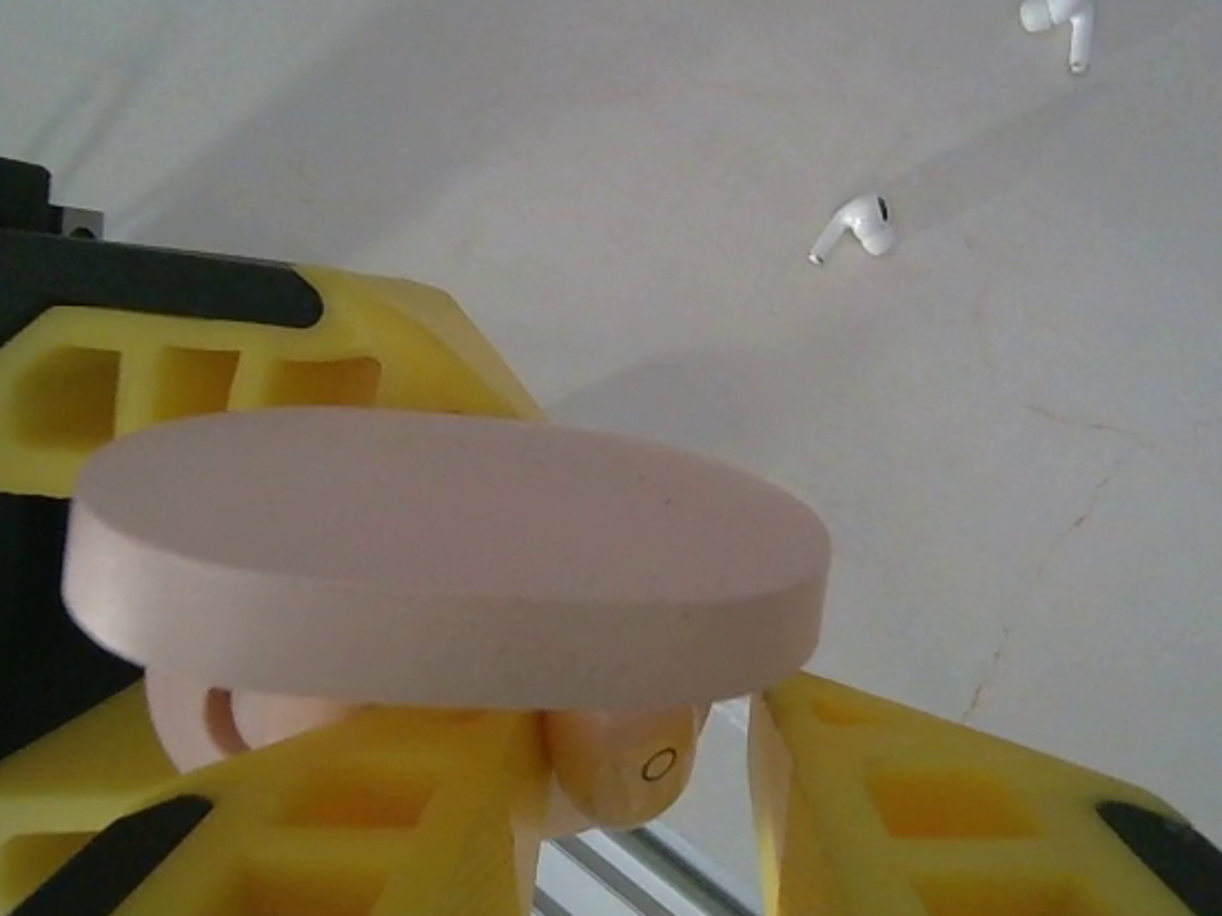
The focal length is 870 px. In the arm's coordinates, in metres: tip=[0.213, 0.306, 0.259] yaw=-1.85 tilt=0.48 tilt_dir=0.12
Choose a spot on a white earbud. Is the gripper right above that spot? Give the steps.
White earbud: pixel (1065, 1)
Going straight down, the gripper lands at: (646, 706)
Error right in the image ≈ 0.100 m
Error up in the image ≈ 0.161 m
Image right, in the arm's axes = (cos(yaw), sin(yaw)) = (cos(-1.85), sin(-1.85)) = (-0.276, -0.961)
Image up, in the arm's axes = (-sin(yaw), cos(yaw)) = (0.961, -0.276)
Move = error right * image right + error up * image up = 0.100 * (-0.276, -0.961) + 0.161 * (0.961, -0.276) = (0.127, -0.141) m
Target = tip + move = (0.213, 0.306) + (0.127, -0.141) = (0.340, 0.165) m
Length of the move = sqrt(0.127^2 + (-0.141)^2) = 0.190 m
Lined up (within 0.02 m)? 0.190 >= 0.02, so no
